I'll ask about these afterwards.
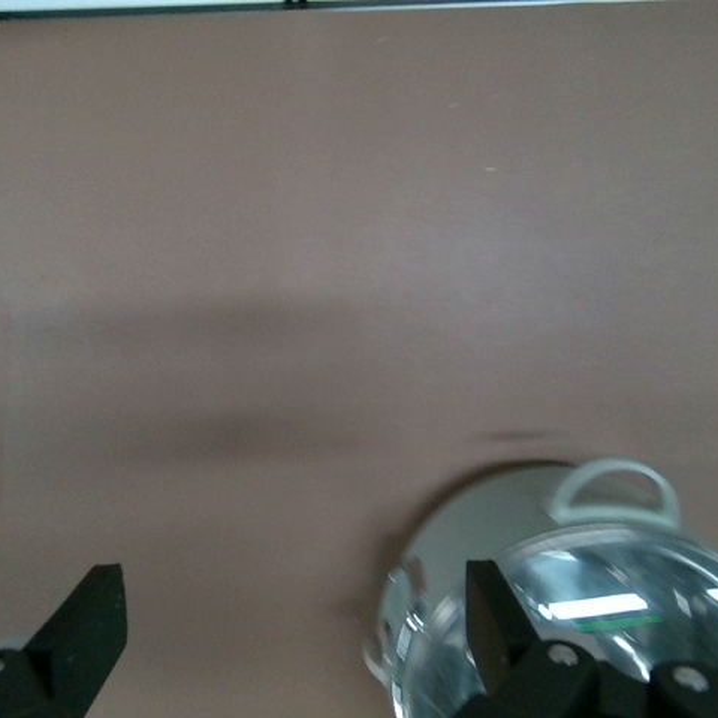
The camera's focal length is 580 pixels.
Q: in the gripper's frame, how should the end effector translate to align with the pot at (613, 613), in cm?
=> 21.5cm to the right, then 15.1cm down
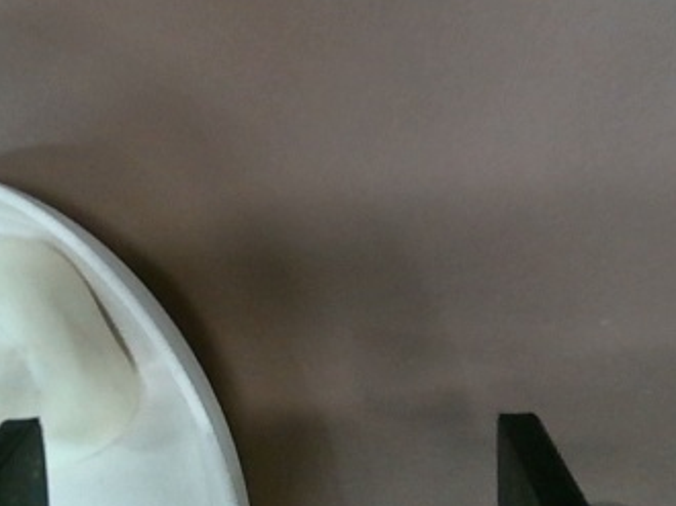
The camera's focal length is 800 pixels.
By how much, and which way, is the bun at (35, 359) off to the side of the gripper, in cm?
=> 6.4cm to the left
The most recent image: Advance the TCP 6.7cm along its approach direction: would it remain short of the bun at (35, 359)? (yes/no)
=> No
